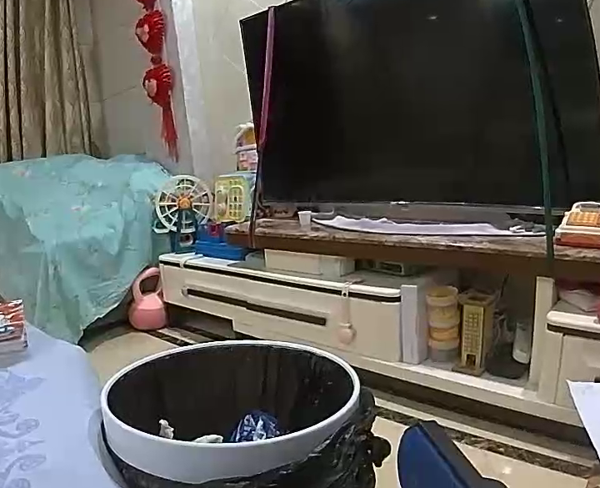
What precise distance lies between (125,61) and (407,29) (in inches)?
72.84

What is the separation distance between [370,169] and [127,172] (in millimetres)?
1202

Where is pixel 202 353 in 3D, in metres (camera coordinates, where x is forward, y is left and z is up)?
(0.460, 0.089, -0.101)

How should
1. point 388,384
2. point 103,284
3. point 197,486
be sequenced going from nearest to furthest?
point 197,486 < point 388,384 < point 103,284

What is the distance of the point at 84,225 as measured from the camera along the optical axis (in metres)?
1.977

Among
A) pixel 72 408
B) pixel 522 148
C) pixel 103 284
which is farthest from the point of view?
pixel 103 284

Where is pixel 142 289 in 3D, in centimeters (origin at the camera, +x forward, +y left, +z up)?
(207.6, 65.8, -19.2)

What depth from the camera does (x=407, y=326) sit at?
1.325 meters

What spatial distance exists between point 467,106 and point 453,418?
78.8 centimetres

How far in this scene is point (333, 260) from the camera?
1.533 meters

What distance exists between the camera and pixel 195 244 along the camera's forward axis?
206.7 cm

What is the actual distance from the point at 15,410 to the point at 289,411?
25.2cm

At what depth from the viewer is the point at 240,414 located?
1.521 feet

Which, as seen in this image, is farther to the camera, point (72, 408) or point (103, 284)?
point (103, 284)

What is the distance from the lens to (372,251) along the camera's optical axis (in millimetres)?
1383

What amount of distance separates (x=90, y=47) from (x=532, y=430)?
9.838ft

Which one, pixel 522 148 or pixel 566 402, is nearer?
pixel 566 402

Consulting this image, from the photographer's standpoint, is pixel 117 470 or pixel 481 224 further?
pixel 481 224

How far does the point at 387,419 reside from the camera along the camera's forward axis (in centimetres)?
126.6

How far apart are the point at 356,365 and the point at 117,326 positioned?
1.162m

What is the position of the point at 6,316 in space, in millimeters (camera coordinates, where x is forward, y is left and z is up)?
(597, 386, -95)

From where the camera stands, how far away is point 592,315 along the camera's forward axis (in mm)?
1002

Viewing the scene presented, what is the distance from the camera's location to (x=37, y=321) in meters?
1.810
